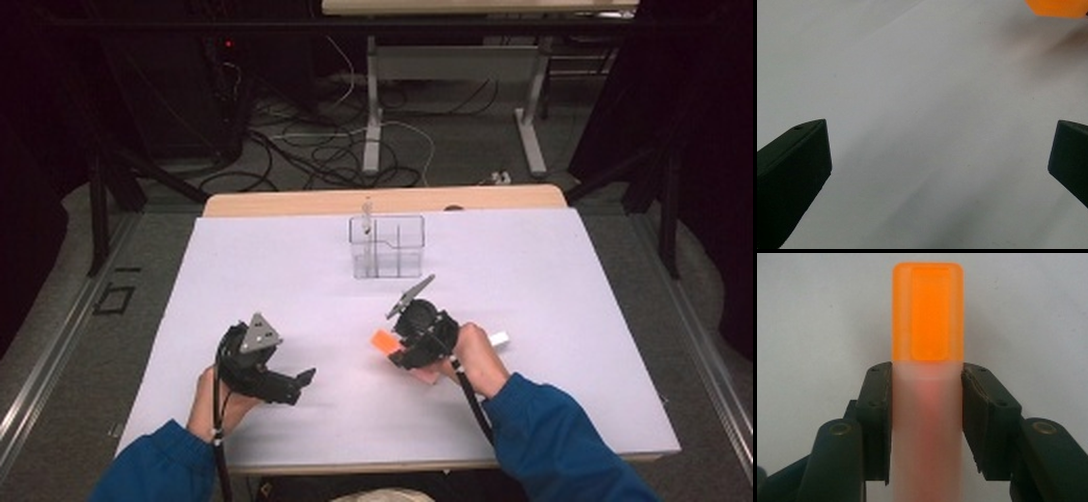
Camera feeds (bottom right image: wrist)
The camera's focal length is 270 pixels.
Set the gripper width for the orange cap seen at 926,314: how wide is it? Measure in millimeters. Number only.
22

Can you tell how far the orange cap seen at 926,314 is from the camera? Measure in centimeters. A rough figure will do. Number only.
8

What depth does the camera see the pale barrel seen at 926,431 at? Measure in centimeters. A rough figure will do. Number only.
9

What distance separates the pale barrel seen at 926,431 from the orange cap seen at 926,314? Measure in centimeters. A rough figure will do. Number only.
4

